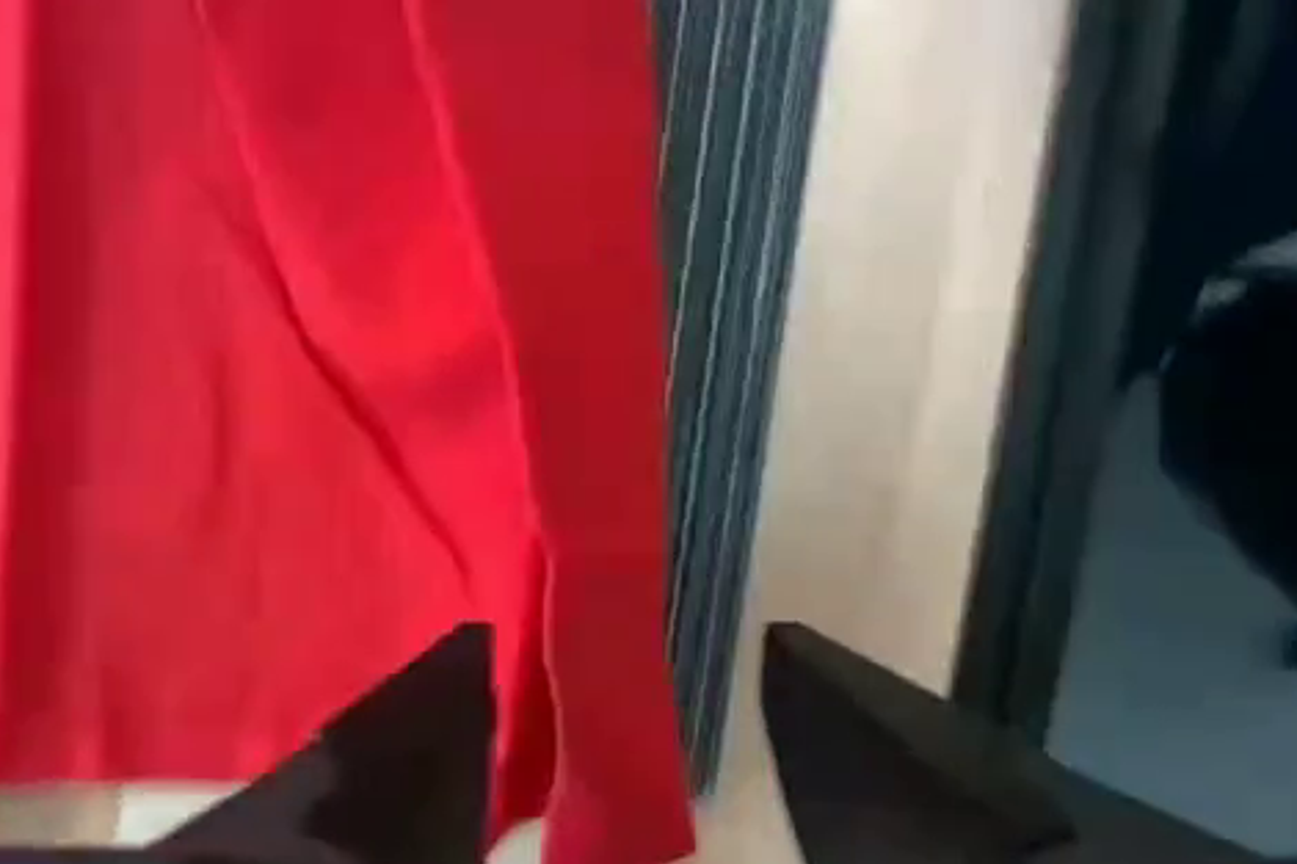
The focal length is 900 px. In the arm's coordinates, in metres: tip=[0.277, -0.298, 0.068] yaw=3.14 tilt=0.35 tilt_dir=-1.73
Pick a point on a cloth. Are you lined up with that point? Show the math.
Cloth: at (164, 280)
Going straight down, the gripper lands at: (587, 609)
Error right in the image ≈ -0.080 m
Error up in the image ≈ 0.062 m
Image right, in the arm's axes = (cos(yaw), sin(yaw)) = (cos(3.14), sin(3.14)) = (-1.000, 0.002)
Image up, in the arm's axes = (-sin(yaw), cos(yaw)) = (-0.002, -1.000)
Move = error right × image right + error up × image up = -0.080 × (-1.000, 0.002) + 0.062 × (-0.002, -1.000) = (0.080, -0.062) m
Goal = tip + move = (0.277, -0.298) + (0.080, -0.062) = (0.357, -0.360) m
Distance to move = √(0.080² + (-0.062)²) = 0.101 m
Lined up (within 0.02 m)? 0.101 ≥ 0.02, so no
